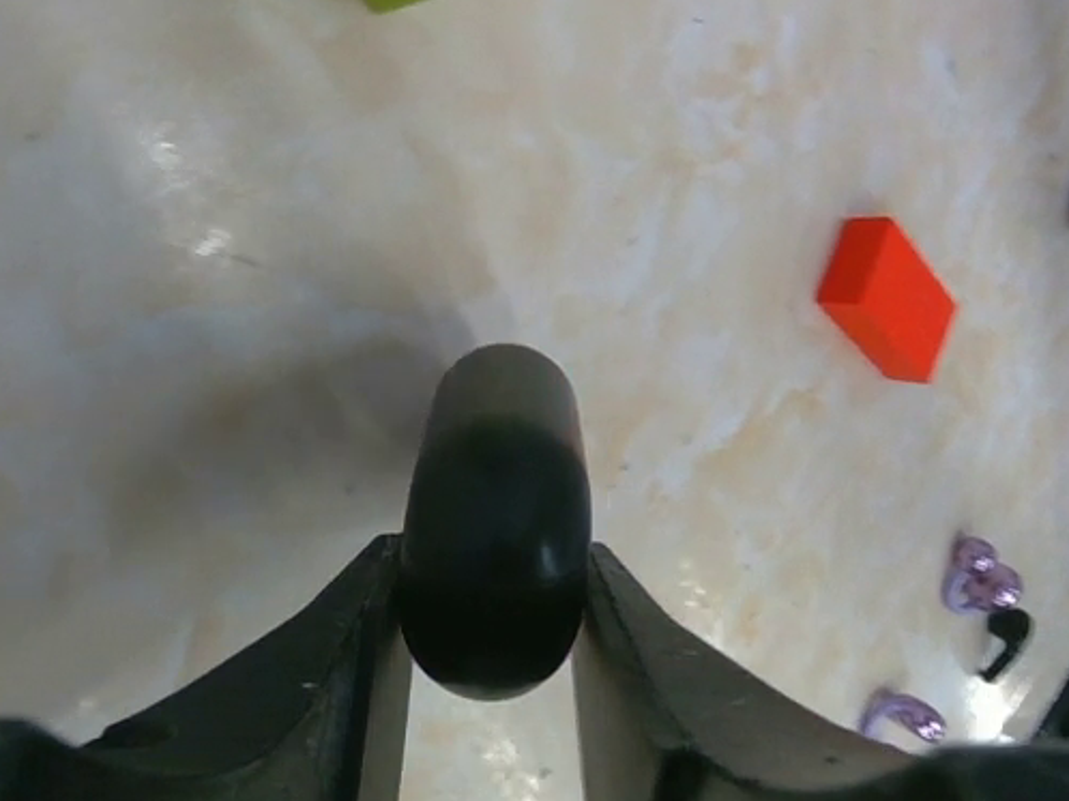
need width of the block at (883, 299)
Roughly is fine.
3 cm
